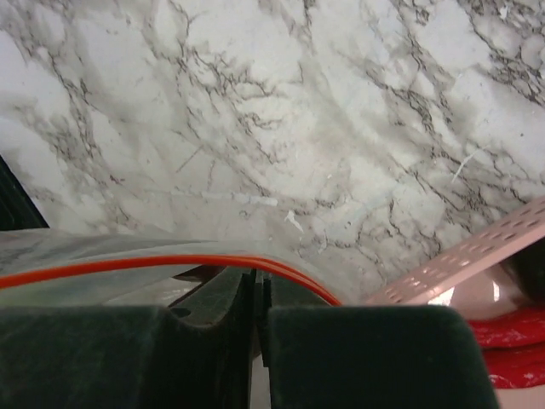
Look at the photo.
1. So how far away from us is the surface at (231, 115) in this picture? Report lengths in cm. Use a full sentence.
In this image, the depth of the surface at (231, 115) is roughly 27.4 centimeters.
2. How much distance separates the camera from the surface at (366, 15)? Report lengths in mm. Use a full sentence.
Looking through the camera, the surface at (366, 15) is about 262 millimeters away.
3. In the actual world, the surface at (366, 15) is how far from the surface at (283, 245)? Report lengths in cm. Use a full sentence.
A straight line from the surface at (366, 15) to the surface at (283, 245) would be 19.3 centimeters long.
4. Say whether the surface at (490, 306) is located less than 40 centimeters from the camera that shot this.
yes
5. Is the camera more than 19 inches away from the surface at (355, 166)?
no
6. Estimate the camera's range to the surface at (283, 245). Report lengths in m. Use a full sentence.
The distance between the lens and the surface at (283, 245) is 0.266 meters.
